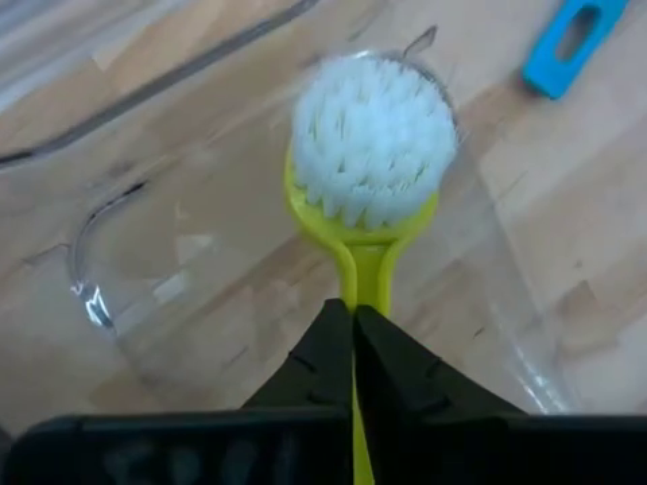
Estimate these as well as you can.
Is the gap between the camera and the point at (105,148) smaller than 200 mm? Yes
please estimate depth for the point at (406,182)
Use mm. 103 mm
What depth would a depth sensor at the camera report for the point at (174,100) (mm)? 146 mm
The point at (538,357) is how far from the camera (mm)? 196 mm
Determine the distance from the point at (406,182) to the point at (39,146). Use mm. 122 mm
